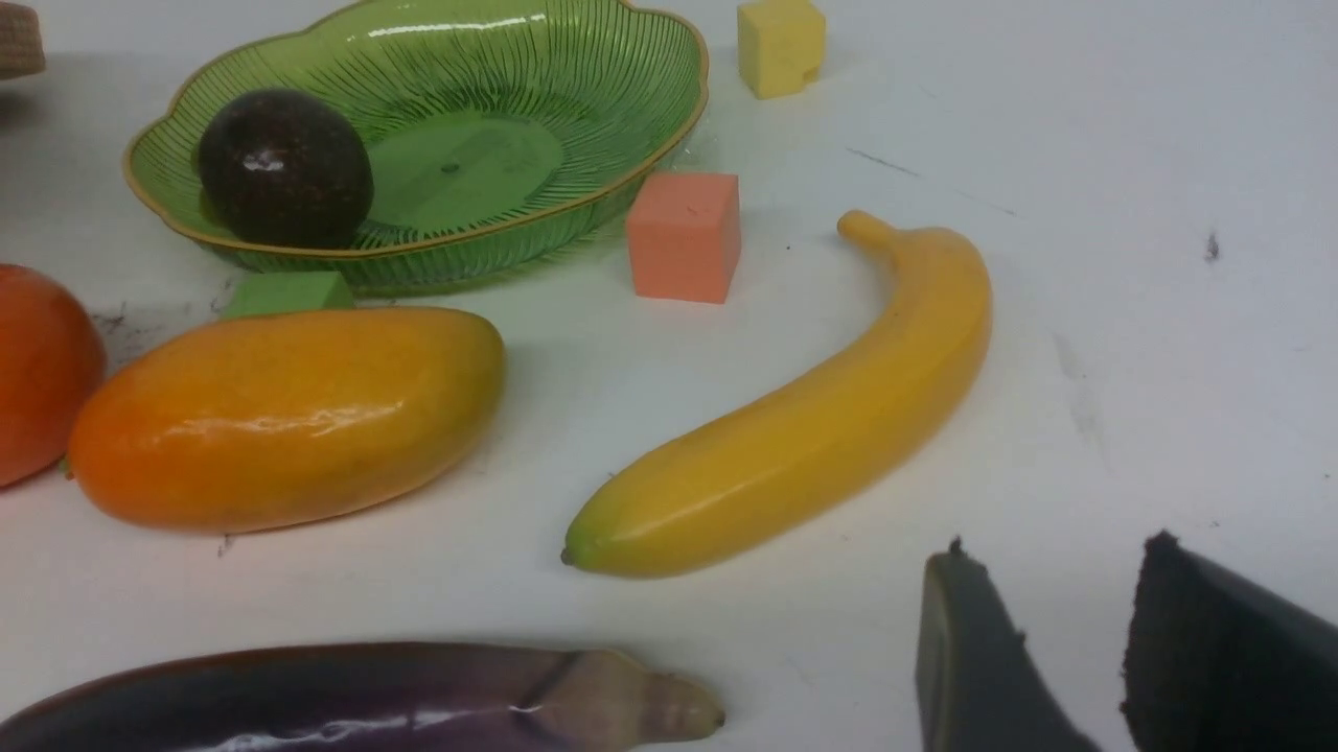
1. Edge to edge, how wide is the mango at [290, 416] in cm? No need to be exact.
~6 centimetres.
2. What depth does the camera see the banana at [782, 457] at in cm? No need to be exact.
~26 centimetres.
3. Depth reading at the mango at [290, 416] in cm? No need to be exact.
~26 centimetres.
